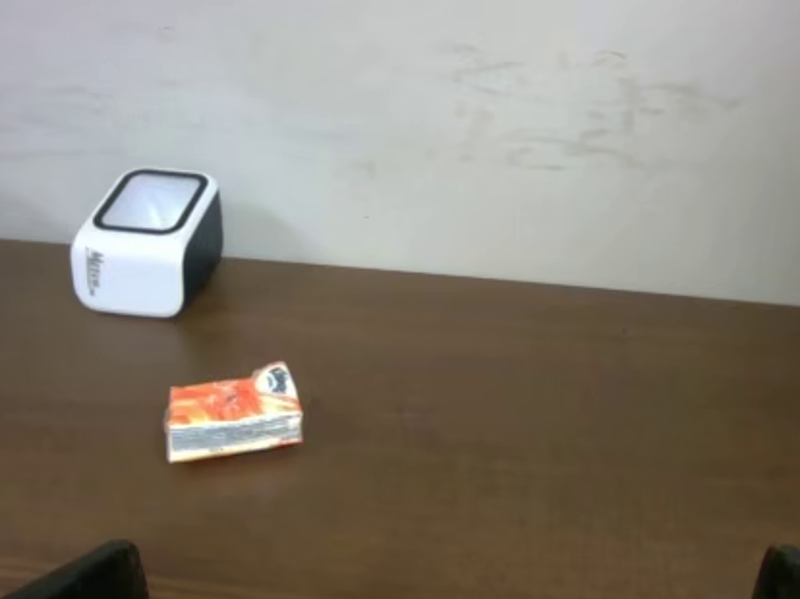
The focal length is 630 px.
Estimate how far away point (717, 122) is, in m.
0.56
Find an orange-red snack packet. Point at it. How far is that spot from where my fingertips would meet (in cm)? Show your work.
Where the fingertips would meet: at (445, 576), depth ≈ 9.5 cm
Orange-red snack packet: at (234, 416), depth ≈ 35.5 cm
Ahead = object depth - fingertip depth = 35.5 - 9.5 = 26.0 cm
Right of the fingertips ≈ -12.0 cm
Down from the fingertips ≈ 0.5 cm
Total distance = sqrt(ahead^2 + right^2 + down^2) = sqrt(26.0^2 + (-12.0)^2 + 0.5^2) = 28.6 cm
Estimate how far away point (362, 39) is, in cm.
53.4
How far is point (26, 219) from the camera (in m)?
0.62
